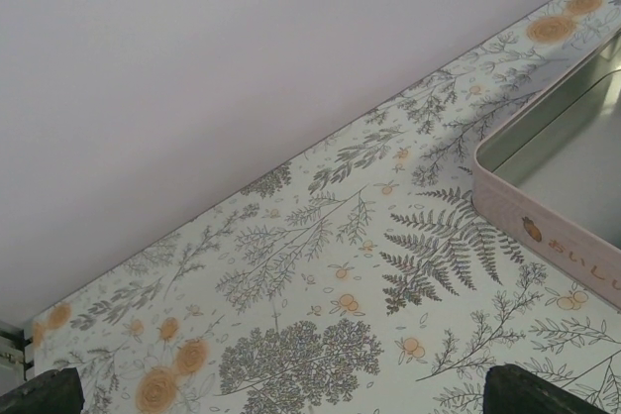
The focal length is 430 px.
What is the separation between the fingertips and the shiny metal tin seen at (x=583, y=162)?
35.2 cm.
